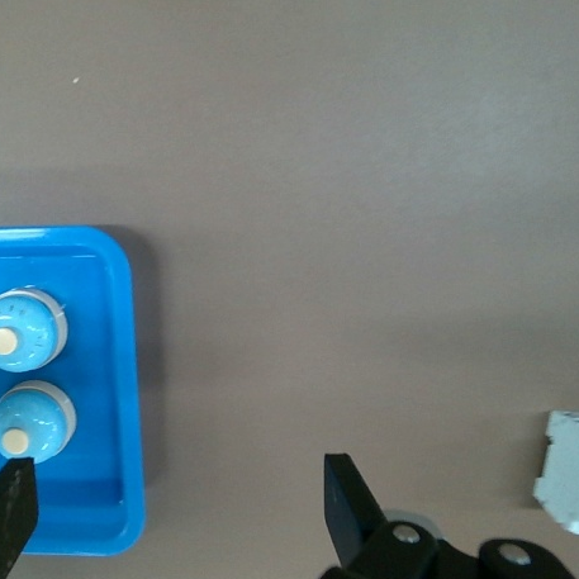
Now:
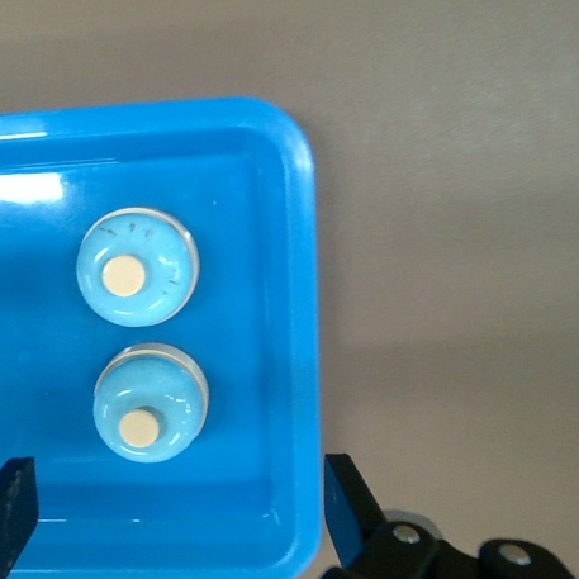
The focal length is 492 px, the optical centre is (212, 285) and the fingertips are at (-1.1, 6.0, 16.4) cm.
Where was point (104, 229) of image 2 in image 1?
out of view
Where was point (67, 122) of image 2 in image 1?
out of view
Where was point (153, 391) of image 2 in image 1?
[25, 416]
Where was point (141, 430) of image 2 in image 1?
[17, 442]
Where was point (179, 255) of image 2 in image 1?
[45, 325]
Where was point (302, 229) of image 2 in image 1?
[123, 315]
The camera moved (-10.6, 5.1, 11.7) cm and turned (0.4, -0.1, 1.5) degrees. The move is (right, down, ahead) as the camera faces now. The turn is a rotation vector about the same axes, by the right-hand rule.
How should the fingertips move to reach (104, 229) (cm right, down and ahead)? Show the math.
Same point in image 1: out of view, so can't triangulate
Depth: about 24.0 cm
Right of the camera = (x - centre x) * depth / focal length = (104 - 212) * 24.0 / 492 = -5.3 cm
Down from the camera = (y - centre y) * depth / focal length = (229 - 285) * 24.0 / 492 = -2.7 cm
From the fingertips = (right, down, depth) - fingertips = (-5.3, -2.7, 24.0) - (-1.1, 6.0, 16.4) = (-4.2, -8.7, 7.6) cm
Would closing now pinch that exact spot? no
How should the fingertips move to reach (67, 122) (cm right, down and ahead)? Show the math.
Same point in image 1: out of view, so can't triangulate
Depth: about 23.3 cm
Right of the camera = (x - centre x) * depth / focal length = (67 - 212) * 23.3 / 492 = -6.9 cm
Down from the camera = (y - centre y) * depth / focal length = (122 - 285) * 23.3 / 492 = -7.7 cm
From the fingertips = (right, down, depth) - fingertips = (-6.9, -7.7, 23.3) - (-1.1, 6.0, 16.4) = (-5.8, -13.7, 6.9) cm
Would closing now pinch that exact spot? no
